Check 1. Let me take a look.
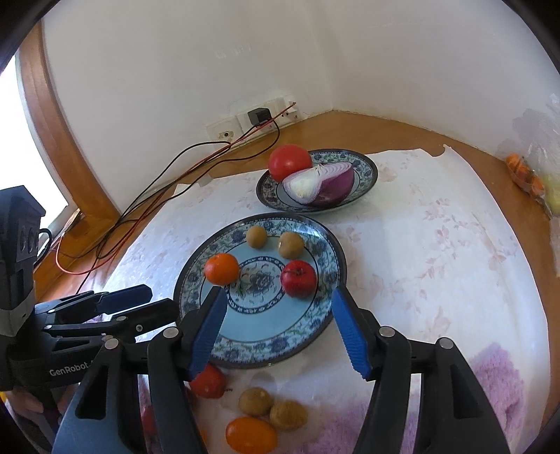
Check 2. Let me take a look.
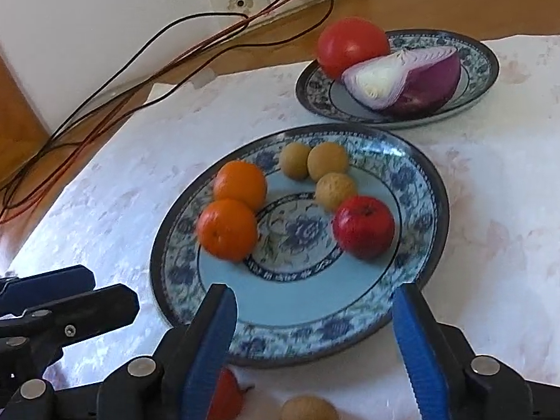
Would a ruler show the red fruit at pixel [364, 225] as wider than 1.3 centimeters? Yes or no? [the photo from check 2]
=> Yes
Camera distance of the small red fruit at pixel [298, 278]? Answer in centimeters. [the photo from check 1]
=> 16.7 centimeters
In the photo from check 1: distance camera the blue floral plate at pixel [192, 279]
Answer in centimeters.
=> 22.3 centimeters
